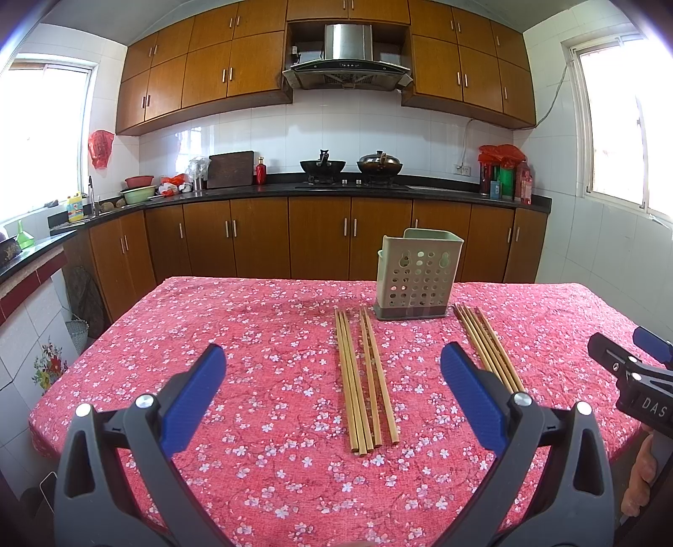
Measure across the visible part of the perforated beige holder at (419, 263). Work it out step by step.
Physical span ≈ 15.2 cm
Edges: (415, 318), (422, 229)
Span in pixels = √((422 − 415)² + (318 − 229)²) = 89 px
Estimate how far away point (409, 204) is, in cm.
148.1
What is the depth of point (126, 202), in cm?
168.8
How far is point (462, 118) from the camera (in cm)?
172.1
